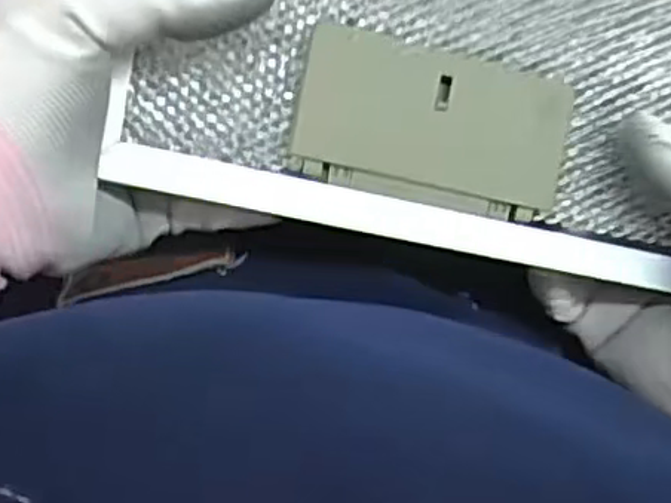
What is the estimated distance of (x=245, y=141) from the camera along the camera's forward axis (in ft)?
0.88

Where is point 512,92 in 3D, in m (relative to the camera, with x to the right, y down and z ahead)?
(0.055, -0.049, 0.281)

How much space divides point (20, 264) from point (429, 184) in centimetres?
12.1

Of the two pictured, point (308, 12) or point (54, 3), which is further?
point (308, 12)

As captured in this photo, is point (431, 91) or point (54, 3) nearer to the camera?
point (54, 3)

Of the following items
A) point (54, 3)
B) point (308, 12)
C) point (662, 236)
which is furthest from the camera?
point (662, 236)

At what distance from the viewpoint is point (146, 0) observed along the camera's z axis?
0.23 metres

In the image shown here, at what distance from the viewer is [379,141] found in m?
0.27

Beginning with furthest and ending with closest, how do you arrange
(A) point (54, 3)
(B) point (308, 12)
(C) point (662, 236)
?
1. (C) point (662, 236)
2. (B) point (308, 12)
3. (A) point (54, 3)

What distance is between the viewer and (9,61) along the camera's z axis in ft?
0.74

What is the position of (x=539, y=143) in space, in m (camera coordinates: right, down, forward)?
(0.064, -0.034, 0.284)

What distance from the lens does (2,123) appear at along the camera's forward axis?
22.7cm

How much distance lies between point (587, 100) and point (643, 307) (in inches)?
2.98

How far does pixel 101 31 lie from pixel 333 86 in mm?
72

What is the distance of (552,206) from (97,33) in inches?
5.79

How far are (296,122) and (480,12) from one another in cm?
6.9

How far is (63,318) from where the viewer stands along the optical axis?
181mm

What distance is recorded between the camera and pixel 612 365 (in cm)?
31.6

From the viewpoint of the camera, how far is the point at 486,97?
279 mm

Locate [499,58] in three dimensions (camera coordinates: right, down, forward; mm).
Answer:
(51, -60, 283)

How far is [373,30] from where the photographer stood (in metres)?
0.28

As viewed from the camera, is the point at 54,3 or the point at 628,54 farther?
the point at 628,54
